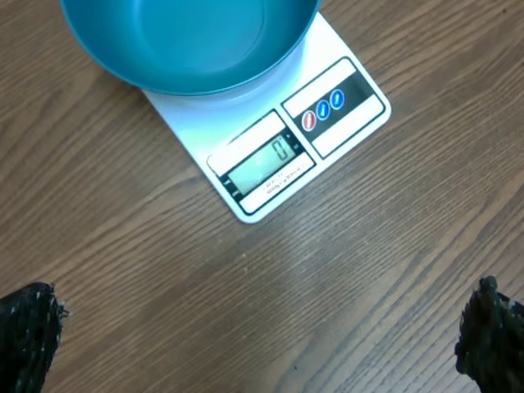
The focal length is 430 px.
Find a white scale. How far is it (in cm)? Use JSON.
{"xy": [264, 132], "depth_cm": 33.6}
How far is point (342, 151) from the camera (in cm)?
34.2
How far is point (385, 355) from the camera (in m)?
0.333
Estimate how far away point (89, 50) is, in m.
0.260
